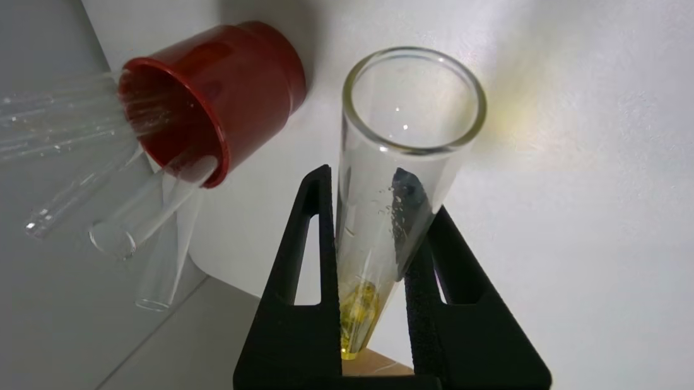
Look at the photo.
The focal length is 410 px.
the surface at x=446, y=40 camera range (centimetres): 21.8
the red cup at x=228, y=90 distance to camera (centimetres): 21.2
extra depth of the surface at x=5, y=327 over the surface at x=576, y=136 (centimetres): 14.6
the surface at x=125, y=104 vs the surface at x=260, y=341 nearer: surface at x=260, y=341
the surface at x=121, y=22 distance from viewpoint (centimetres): 33.2
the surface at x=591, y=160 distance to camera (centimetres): 21.8
